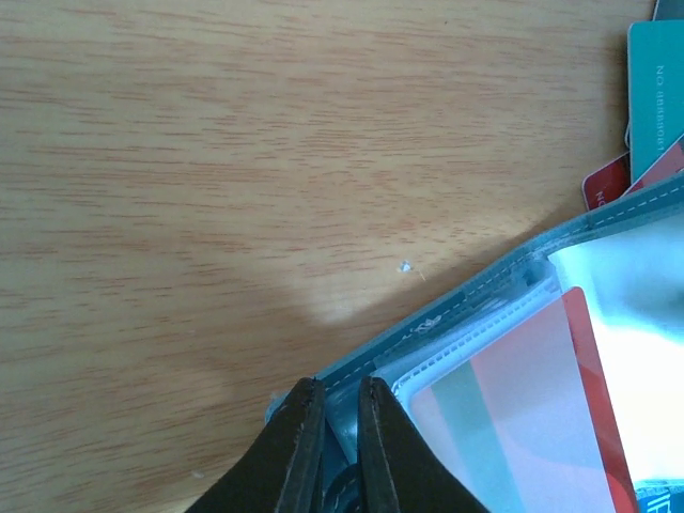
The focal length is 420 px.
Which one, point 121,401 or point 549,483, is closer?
point 121,401

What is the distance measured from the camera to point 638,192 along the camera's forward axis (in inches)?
4.40

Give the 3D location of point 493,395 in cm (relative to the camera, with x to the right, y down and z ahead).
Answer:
(3.7, 3.4, 9.9)

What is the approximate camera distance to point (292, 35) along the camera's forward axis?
0.088 m

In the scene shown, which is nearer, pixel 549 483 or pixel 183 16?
pixel 183 16

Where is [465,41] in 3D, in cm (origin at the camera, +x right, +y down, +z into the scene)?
(3.1, -5.3, 10.3)

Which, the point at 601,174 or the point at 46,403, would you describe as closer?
the point at 46,403

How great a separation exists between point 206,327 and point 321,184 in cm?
4.0

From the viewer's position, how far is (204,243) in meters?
0.087

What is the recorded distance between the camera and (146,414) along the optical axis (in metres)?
0.088

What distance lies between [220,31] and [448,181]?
0.062 meters

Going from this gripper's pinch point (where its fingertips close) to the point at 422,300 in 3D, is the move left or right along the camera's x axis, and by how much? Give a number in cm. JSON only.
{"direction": "right", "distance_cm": 2.1}

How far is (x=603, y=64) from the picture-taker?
0.120m

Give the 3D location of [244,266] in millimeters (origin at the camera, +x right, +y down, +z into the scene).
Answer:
(-20, 3, 91)

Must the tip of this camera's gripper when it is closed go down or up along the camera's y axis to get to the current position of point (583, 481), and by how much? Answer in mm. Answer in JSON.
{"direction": "down", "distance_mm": 29}

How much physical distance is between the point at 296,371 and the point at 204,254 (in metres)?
0.035

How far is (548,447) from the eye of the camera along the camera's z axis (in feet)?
0.354

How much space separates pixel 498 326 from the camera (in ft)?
0.318

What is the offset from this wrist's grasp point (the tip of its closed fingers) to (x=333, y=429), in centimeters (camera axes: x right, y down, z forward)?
(-0.2, 0.5, -0.4)

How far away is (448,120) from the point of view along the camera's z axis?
10.4 centimetres

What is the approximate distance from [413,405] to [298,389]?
2.7cm

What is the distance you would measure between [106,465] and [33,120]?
69mm

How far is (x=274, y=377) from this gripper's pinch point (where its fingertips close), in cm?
1.6

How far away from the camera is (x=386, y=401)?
79 mm

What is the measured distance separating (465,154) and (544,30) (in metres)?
0.041
